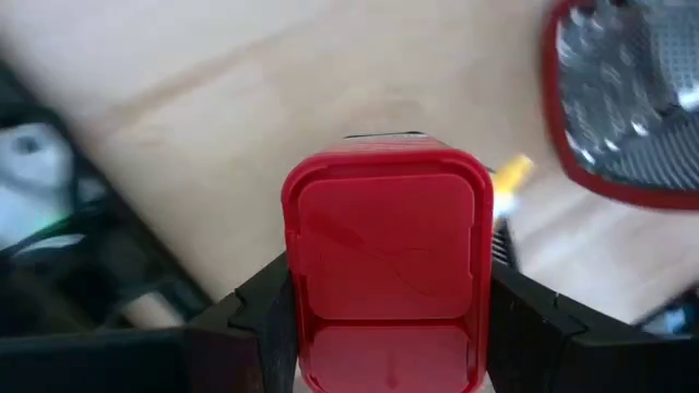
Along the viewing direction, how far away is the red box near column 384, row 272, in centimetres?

about 8.0 cm

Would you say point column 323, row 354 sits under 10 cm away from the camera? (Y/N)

Y

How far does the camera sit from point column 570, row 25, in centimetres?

about 25.2 cm

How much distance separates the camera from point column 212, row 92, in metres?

about 0.210 m

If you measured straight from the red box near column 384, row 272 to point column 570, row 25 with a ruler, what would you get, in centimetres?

about 26.9 cm

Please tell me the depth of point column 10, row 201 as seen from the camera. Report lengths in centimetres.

about 18.3 cm

